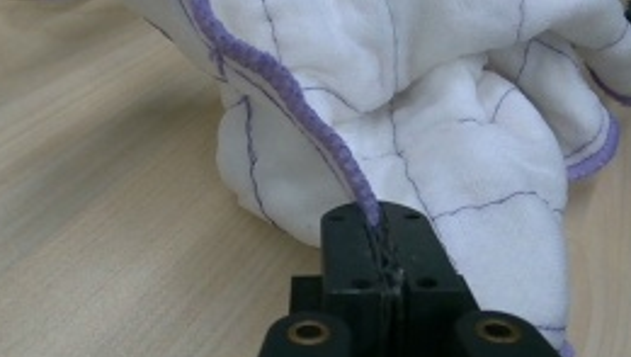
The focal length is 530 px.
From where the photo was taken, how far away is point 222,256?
0.472ft

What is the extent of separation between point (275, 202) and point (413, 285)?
59 mm

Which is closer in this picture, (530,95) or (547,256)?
(547,256)

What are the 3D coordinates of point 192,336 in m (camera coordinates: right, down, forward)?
(-0.030, 0.039, 0.129)

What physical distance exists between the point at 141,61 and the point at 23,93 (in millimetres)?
38

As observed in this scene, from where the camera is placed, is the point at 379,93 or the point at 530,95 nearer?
the point at 379,93

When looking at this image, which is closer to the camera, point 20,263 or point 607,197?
point 20,263

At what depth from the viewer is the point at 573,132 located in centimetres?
17.5

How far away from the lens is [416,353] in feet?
0.24

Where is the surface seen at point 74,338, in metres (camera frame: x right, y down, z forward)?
(-0.057, 0.038, 0.122)

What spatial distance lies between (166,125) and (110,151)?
0.063 ft

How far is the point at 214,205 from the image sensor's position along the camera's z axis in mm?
153

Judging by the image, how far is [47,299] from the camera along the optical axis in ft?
0.41

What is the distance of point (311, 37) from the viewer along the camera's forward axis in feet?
0.46

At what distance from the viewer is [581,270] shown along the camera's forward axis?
0.17 meters

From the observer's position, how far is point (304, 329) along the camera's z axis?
2.72 inches

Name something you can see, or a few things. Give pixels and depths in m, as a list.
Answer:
- purple hem (348, 178): 0.105 m
- cloth (421, 64): 0.157 m

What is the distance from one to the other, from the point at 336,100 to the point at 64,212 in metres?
0.08
